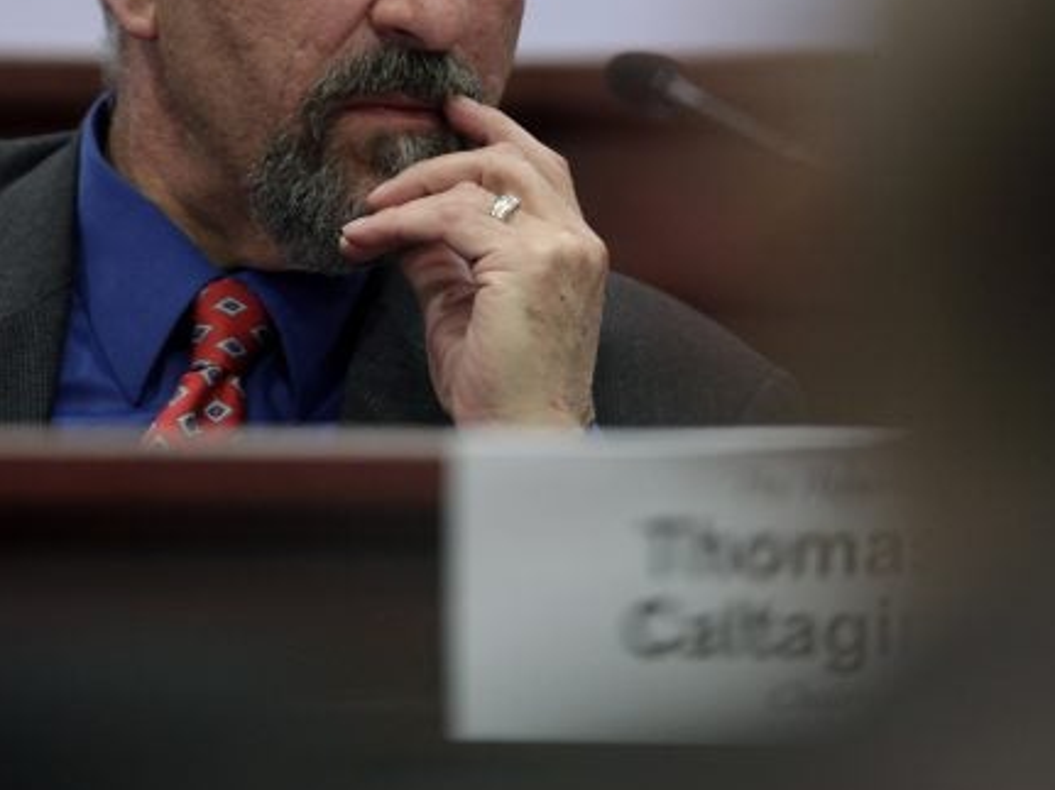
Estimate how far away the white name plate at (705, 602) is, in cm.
246.2
